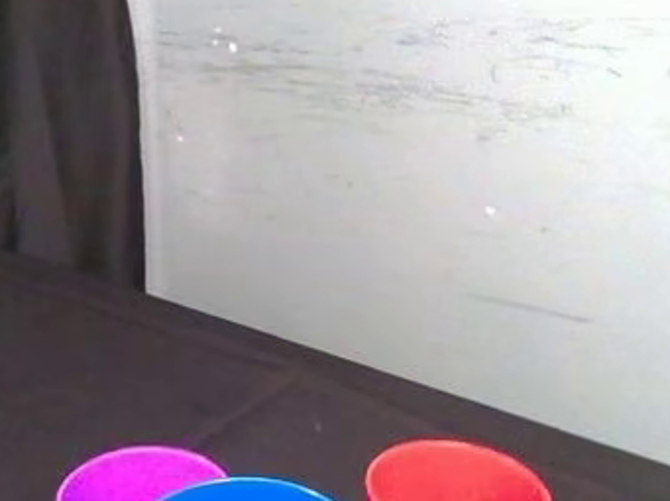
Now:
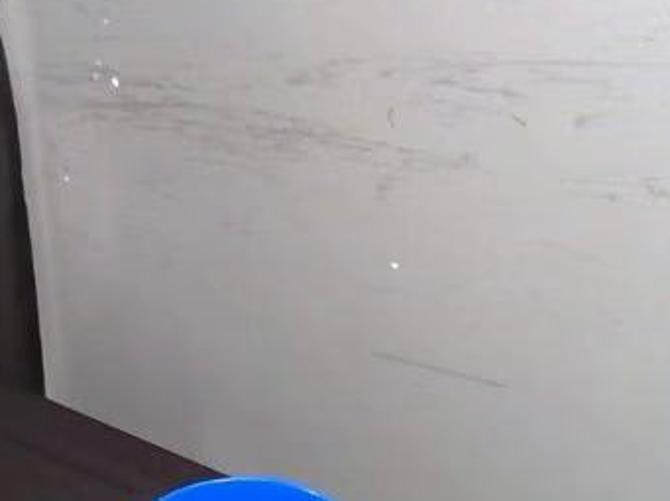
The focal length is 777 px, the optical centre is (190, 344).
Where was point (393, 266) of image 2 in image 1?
[489, 210]
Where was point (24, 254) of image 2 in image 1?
[136, 207]
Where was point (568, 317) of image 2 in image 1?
[654, 253]
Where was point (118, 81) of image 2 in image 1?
[236, 46]
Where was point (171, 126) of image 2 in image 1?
[284, 87]
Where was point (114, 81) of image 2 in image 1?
[232, 46]
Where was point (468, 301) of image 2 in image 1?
[559, 241]
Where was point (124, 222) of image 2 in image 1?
[233, 177]
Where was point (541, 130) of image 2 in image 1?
[635, 81]
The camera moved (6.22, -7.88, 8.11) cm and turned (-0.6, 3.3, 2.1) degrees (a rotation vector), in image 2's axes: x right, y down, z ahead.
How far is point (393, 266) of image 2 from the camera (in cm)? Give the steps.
In image 1: (489, 210)
Lens distortion: small
With the camera's turn undone = (489, 210) rotated by (0.6, -3.3, -2.1) degrees = (434, 194)
Parallax in y = 194 − 266 = -72 px
Pixels from centre = 194 − 344 = -150 px
Depth = (focal length × move down − pixels from centre × move ahead) ÷ parallax = (777 × (-7.88) − (-150) × 8.11) ÷ (-72) = (-6122.76 − (-1216.5)) ÷ (-72) = -4906.26 ÷ (-72) = 68.1 cm
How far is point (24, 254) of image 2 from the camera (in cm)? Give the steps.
In image 1: (136, 207)
Lens distortion: small
With the camera's turn undone = (136, 207) rotated by (0.6, -3.3, -2.1) degrees = (85, 201)
Parallax in x = 85 − 24 = 61 px
Pixels from centre = 85 − 190 = -105 px
Depth = (focal length × move right − pixels from centre × move ahead) ÷ parallax = (777 × 6.22 − (-105) × 8.11) ÷ 61 = (4832.94 − (-851.55)) ÷ 61 = 5684.49 ÷ 61 = 93.2 cm
